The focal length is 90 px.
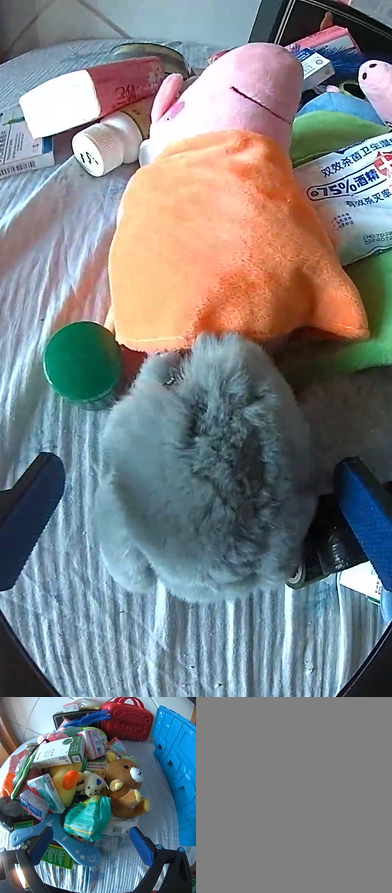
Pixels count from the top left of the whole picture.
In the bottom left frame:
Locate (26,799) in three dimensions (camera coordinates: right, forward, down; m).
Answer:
(-0.188, 0.194, 0.010)

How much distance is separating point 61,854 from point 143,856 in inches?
7.12

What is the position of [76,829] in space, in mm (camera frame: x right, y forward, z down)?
(-42, 173, 68)

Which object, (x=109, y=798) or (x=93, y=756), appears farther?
(x=93, y=756)

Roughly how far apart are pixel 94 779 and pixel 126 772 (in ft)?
0.297

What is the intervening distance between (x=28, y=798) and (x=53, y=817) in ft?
0.287

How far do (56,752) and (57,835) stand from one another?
0.686 ft

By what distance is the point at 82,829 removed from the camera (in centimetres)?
16.7

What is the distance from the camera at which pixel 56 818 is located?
9.03 inches

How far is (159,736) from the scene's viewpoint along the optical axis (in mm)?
307

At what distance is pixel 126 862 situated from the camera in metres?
0.203

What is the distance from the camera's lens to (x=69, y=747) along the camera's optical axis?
20.9 centimetres

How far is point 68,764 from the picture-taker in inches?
9.14

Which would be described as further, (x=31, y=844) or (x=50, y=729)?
(x=50, y=729)

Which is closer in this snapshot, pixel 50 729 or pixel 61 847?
pixel 61 847

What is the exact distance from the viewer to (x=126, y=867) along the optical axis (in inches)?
7.71

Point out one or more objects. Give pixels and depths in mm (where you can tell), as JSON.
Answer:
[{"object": "brown bear", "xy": [127, 789], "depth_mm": 232}, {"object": "blue boomerang", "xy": [57, 838], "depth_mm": 183}, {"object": "blue crate", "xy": [183, 775]}]

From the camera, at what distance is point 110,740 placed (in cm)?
44.8
